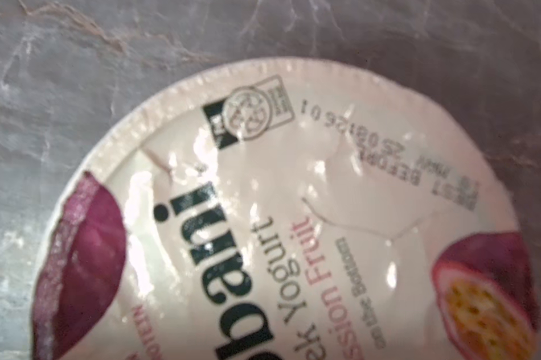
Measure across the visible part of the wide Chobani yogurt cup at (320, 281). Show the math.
True span ≈ 9.1 cm
Edges: (35, 281), (533, 281)
Span in the image = 533 − 35 = 498 px
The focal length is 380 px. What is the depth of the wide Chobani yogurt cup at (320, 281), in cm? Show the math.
Distance = focal length × true span / span in the image = 380 × 9.1 / 498 = 6.9 cm
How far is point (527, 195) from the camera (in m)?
0.134
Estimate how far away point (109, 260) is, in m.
0.067
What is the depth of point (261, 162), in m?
0.069
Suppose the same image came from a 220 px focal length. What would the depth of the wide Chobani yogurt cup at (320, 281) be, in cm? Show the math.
Distance = focal length × true span / span in the image = 220 × 9.1 / 498 = 4.0 cm
